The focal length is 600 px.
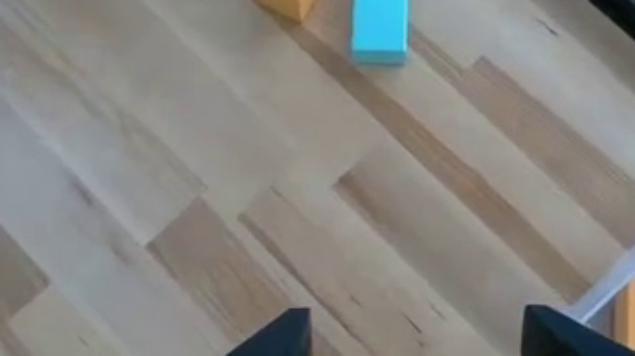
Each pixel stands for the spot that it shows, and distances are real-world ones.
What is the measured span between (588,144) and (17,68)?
31.5 cm

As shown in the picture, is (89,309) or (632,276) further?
(89,309)

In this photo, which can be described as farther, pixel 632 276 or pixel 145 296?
pixel 145 296

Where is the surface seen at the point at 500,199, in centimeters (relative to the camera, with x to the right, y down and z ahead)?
(9.8, 1.1, 31.2)

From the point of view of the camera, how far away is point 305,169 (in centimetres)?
32.1

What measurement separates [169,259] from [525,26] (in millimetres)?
236

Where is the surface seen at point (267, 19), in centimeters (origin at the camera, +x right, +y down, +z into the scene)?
(-2.7, -8.9, 34.7)

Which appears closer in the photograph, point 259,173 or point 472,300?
point 472,300

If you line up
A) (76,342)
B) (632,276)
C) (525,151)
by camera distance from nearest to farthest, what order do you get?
(632,276)
(76,342)
(525,151)

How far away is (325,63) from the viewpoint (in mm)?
338

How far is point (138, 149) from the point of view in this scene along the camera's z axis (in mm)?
328

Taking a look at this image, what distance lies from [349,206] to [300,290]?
5.1 centimetres

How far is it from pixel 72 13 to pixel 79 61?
3.0 cm

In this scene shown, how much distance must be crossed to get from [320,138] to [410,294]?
9.6 centimetres

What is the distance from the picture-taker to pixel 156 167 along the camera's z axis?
1.063 feet

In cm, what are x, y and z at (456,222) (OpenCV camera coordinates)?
(7.4, 2.4, 30.9)

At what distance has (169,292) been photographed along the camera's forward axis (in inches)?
12.00

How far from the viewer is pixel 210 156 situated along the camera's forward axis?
0.325 metres

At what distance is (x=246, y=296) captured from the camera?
303 mm

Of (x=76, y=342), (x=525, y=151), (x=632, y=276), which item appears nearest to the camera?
(x=632, y=276)

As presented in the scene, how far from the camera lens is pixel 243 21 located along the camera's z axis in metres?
0.347

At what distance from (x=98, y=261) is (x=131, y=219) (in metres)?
0.027

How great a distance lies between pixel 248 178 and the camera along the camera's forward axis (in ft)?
1.052
